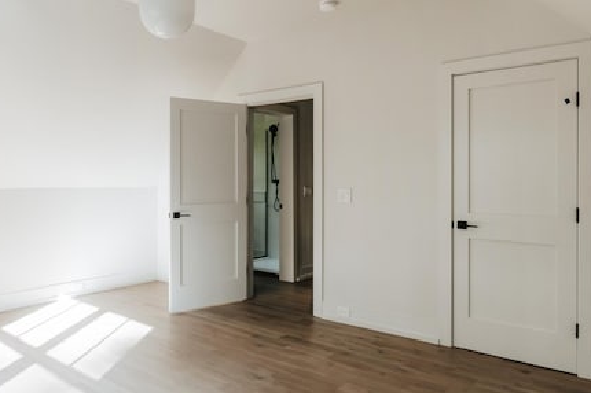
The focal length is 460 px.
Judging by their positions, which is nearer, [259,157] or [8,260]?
[8,260]

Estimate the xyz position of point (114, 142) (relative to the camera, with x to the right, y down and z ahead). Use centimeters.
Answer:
(-195, -59, 473)

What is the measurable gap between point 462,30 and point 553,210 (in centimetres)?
143

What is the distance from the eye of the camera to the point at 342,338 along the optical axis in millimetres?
3807

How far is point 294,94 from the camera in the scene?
440 cm

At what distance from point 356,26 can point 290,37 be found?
695 millimetres

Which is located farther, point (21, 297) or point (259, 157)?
point (259, 157)

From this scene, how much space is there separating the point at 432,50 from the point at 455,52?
0.18m

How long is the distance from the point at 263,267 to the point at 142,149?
8.27ft

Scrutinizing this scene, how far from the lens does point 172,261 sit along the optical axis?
4.25 metres

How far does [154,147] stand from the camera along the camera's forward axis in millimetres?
5324

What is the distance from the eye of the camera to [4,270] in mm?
4293

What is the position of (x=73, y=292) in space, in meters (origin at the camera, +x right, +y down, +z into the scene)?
(-2.46, 1.06, 4.87)

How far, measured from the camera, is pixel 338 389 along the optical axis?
9.46ft

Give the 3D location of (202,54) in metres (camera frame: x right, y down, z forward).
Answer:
(-0.94, -1.44, 4.50)

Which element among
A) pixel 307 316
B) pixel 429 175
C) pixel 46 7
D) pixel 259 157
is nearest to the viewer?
pixel 46 7

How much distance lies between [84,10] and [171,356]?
2668 mm

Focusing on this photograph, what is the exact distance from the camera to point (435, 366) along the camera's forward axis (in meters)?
3.31

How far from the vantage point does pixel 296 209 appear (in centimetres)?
579

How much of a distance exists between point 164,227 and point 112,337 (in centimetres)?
225

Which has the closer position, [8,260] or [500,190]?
[500,190]

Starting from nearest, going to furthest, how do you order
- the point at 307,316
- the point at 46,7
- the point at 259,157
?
the point at 46,7 < the point at 307,316 < the point at 259,157

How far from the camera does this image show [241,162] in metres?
4.77
